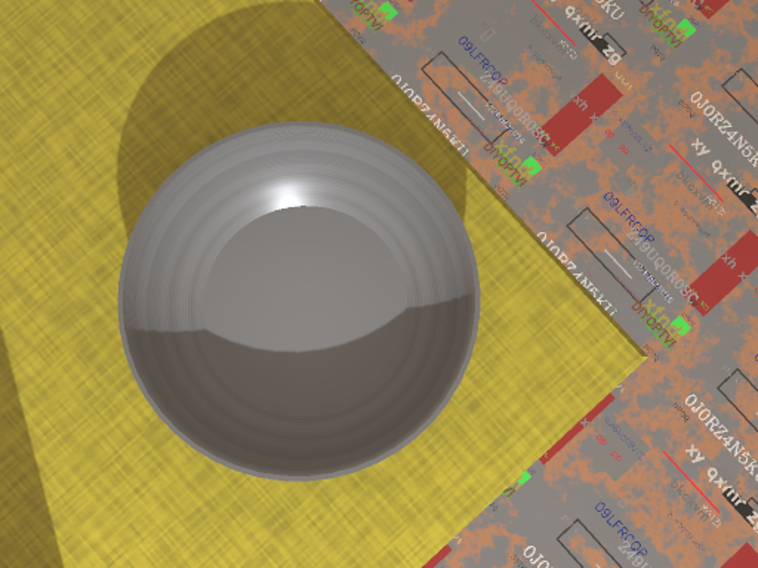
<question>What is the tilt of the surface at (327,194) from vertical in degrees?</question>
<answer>55</answer>
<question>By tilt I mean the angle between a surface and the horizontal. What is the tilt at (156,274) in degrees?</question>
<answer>54</answer>
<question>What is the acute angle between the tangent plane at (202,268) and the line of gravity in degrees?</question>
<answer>56</answer>
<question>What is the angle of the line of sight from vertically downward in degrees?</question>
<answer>7</answer>
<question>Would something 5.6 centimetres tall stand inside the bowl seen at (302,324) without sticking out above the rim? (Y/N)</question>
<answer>N</answer>
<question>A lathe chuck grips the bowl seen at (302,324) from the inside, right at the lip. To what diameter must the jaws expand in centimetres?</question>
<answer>9.9</answer>
